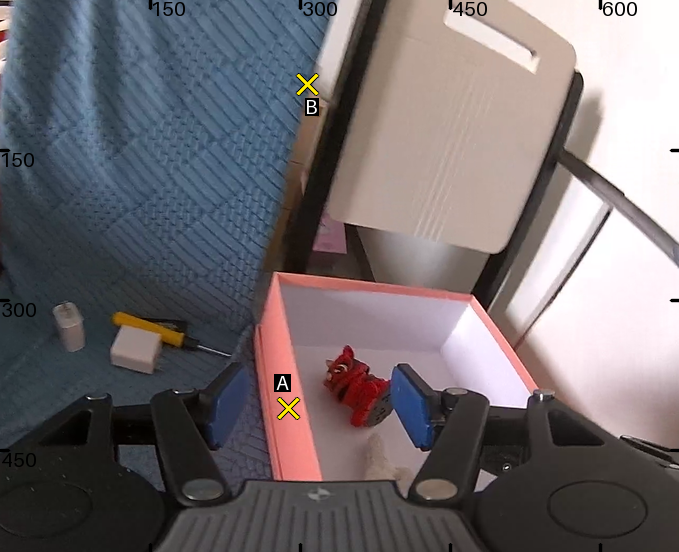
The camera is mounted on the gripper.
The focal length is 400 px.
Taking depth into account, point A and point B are 32.6 centimetres apart.
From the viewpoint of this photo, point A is 35.0 centimetres away.
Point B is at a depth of 39.1 centimetres.
